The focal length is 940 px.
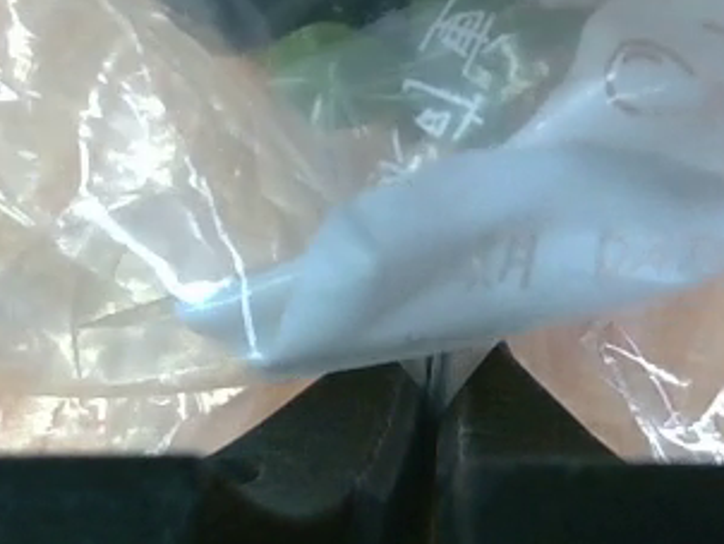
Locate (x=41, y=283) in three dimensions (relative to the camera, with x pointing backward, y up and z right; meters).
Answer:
(-0.181, -0.002, -0.058)

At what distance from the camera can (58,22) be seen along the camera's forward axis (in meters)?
0.173

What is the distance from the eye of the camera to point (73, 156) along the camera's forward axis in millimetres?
177

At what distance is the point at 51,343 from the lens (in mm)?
181

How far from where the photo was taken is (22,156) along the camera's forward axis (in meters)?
0.178

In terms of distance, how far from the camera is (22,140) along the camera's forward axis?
0.177 m

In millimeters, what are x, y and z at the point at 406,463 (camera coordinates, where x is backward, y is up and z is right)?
(-80, -16, 4)

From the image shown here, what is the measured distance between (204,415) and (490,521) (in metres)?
0.164

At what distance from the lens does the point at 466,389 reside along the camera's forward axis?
0.324 ft

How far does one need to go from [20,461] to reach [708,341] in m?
0.177

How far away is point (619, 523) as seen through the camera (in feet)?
0.106

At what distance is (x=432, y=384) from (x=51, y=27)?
11.2 cm

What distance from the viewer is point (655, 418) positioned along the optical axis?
7.70 inches

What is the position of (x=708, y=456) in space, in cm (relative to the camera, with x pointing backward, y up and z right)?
(-19.6, -4.0, 7.4)

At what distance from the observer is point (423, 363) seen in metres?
0.107
